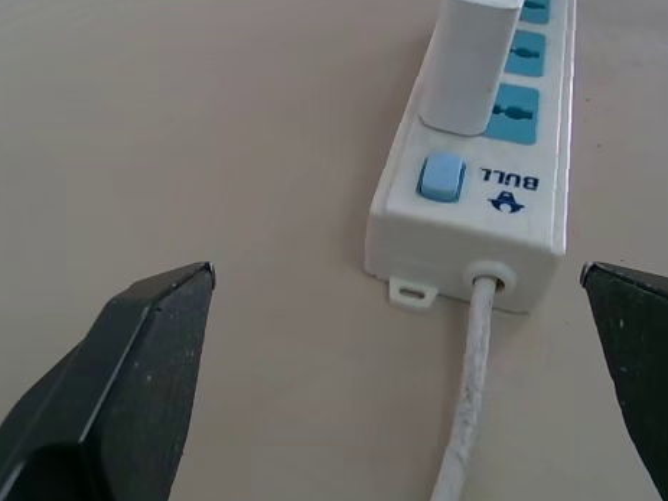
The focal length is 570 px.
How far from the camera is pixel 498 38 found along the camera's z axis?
6.26 inches

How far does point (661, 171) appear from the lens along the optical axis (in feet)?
0.763

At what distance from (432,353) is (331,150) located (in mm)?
98

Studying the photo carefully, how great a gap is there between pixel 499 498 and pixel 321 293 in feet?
0.271

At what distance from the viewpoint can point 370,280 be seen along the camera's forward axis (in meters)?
0.196

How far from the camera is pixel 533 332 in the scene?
0.604 feet

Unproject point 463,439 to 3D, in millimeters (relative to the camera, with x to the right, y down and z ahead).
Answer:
(34, 50, 150)

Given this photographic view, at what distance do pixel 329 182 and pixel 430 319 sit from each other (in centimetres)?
7.1

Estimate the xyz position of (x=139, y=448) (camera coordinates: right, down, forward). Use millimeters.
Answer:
(-23, 24, 69)

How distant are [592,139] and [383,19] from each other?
0.129 m

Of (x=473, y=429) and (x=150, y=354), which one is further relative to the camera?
(x=473, y=429)

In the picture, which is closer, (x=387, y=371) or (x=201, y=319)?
(x=201, y=319)

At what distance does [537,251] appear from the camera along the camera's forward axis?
16.1cm

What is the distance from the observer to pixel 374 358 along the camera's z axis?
17.8cm

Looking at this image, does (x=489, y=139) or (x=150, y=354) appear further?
(x=489, y=139)

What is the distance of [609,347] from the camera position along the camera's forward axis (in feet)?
0.310

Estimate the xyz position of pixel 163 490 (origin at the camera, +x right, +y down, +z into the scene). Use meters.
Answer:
(-0.023, 0.032, 0.077)

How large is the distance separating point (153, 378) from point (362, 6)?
287 mm

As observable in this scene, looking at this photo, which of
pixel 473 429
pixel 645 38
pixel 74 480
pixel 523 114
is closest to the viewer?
pixel 74 480

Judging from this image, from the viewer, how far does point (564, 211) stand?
0.167 meters

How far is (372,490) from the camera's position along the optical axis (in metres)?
0.151

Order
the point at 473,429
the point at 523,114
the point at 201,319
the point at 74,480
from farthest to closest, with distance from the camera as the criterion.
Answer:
1. the point at 523,114
2. the point at 473,429
3. the point at 201,319
4. the point at 74,480
